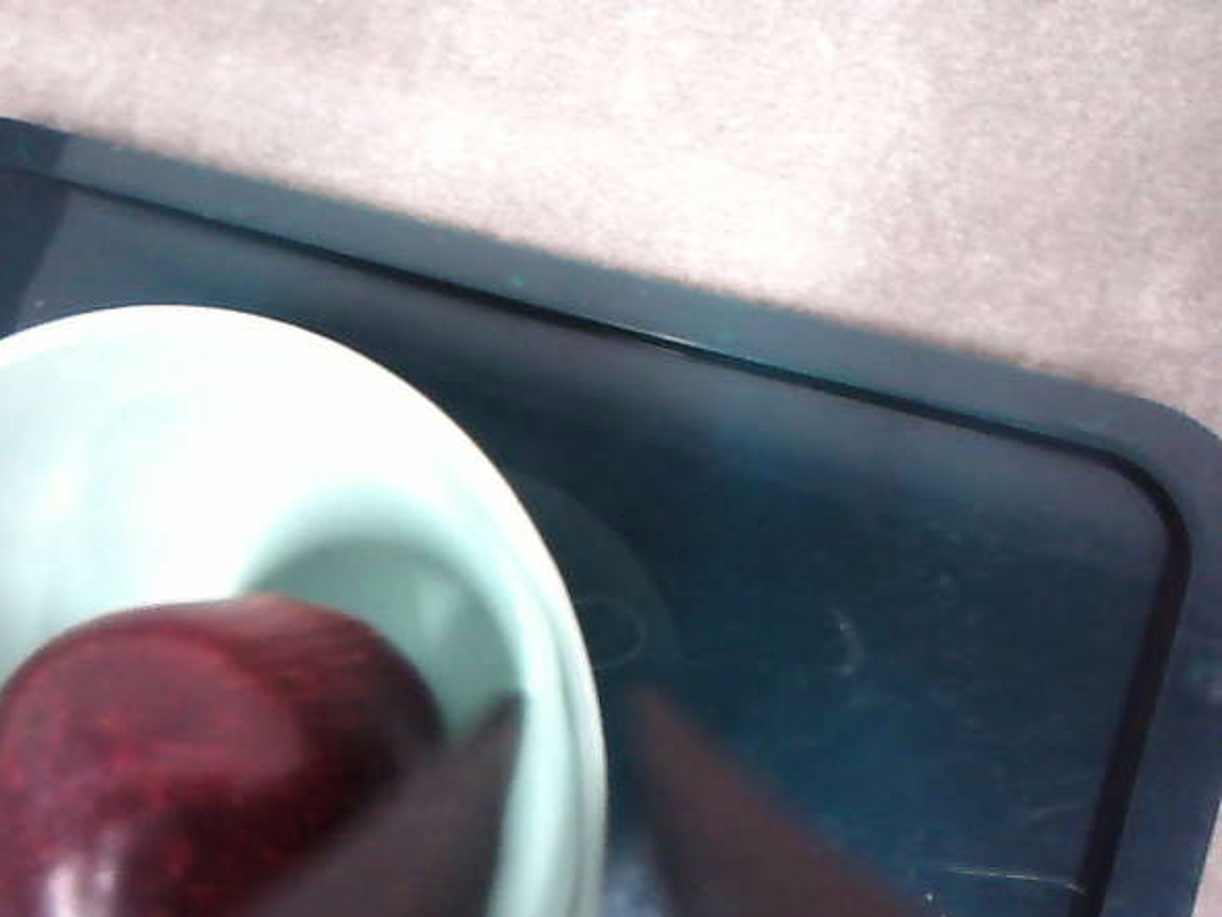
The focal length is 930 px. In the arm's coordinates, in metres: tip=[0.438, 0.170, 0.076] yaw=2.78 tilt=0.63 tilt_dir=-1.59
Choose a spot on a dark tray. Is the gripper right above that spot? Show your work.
Dark tray: at (920, 571)
Spot straight below the gripper: (582, 720)
Gap right in the picture ≈ 0.047 m
Gap up in the picture ≈ 0.023 m
Picture right, in the arm's axes = (cos(yaw), sin(yaw)) = (cos(2.78), sin(2.78)) = (-0.935, 0.354)
Picture up, in the arm's axes = (-sin(yaw), cos(yaw)) = (-0.354, -0.935)
Move = gap right × picture right + gap up × picture up = 0.047 × (-0.935, 0.354) + 0.023 × (-0.354, -0.935) = (-0.052, -0.005) m
Target = tip + move = (0.438, 0.170) + (-0.052, -0.005) = (0.386, 0.165) m
Length of the move = √((-0.052)² + (-0.005)²) = 0.052 m
Lined up (within 0.02 m)? 0.052 ≥ 0.02, so no
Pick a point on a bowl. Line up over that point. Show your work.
Bowl: at (117, 457)
Spot straight below the gripper: (582, 720)
Gap right in the picture ≈ -0.073 m
Gap up in the picture ≈ 0.038 m
Picture right, in the arm's axes = (cos(yaw), sin(yaw)) = (cos(2.78), sin(2.78)) = (-0.935, 0.354)
Picture up, in the arm's axes = (-sin(yaw), cos(yaw)) = (-0.354, -0.935)
Move = gap right × picture right + gap up × picture up = -0.073 × (-0.935, 0.354) + 0.038 × (-0.354, -0.935) = (0.055, -0.061) m
Target = tip + move = (0.438, 0.170) + (0.055, -0.061) = (0.493, 0.109) m
Length of the move = √(0.055² + (-0.061)²) = 0.082 m
Lined up already (within 0.02 m)? 0.082 ≥ 0.02, so no
